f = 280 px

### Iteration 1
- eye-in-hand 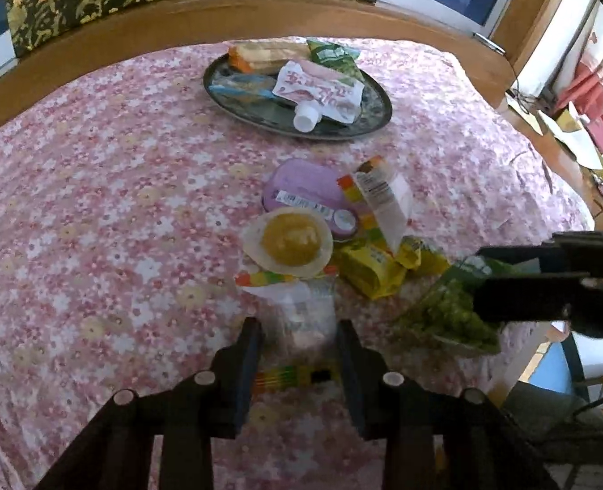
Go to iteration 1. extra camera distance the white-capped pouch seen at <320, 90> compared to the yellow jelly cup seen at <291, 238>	6 cm

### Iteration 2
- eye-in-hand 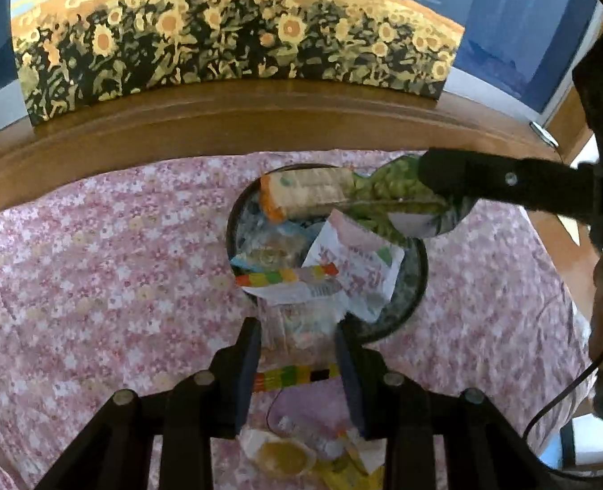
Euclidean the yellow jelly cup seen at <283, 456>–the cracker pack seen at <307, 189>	20 cm
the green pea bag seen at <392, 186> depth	11 cm
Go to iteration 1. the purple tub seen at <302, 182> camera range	16 cm
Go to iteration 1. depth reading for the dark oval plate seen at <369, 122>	22 cm
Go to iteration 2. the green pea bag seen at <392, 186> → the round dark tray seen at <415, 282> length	14 cm
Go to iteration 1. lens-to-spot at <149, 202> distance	15 cm
